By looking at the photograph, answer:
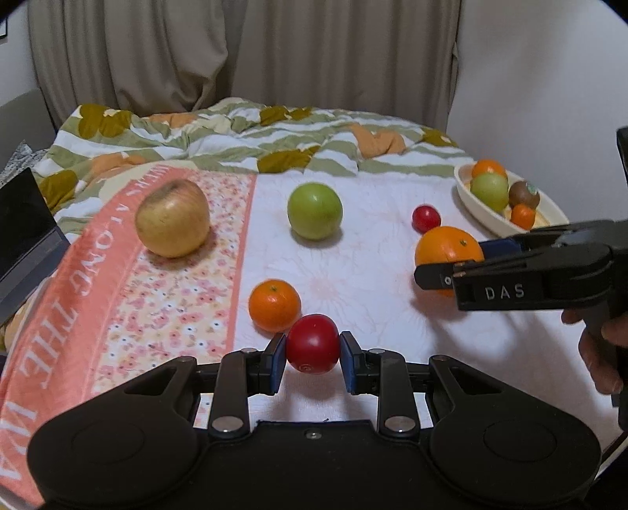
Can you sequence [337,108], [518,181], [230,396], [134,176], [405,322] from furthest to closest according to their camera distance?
[337,108] > [134,176] > [518,181] > [405,322] > [230,396]

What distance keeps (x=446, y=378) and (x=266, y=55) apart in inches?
58.04

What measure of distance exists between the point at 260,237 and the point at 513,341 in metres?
0.256

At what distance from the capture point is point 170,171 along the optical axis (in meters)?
0.391

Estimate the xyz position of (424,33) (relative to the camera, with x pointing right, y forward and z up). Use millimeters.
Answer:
(541, 1003, 1185)

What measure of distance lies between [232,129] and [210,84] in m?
0.363

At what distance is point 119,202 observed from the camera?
0.965 ft

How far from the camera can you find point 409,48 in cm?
108.8

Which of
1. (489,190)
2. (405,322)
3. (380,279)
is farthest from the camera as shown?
(489,190)

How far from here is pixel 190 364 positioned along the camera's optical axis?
95 millimetres

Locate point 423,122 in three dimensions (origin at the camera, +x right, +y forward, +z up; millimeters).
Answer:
(600, 1383, 836)

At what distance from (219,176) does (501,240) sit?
338 millimetres

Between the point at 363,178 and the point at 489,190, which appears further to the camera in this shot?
the point at 363,178

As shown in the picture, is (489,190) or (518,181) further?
(518,181)

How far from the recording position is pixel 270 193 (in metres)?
0.335

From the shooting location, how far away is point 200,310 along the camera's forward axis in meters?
0.216

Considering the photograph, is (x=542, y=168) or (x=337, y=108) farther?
(x=337, y=108)

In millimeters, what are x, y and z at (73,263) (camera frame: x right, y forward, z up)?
(-232, 211, 10)

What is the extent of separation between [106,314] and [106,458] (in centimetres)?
21.1

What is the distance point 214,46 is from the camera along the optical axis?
916mm

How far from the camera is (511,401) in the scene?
0.062 metres

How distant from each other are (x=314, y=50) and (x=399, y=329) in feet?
4.635

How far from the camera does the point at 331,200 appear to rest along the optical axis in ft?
0.851
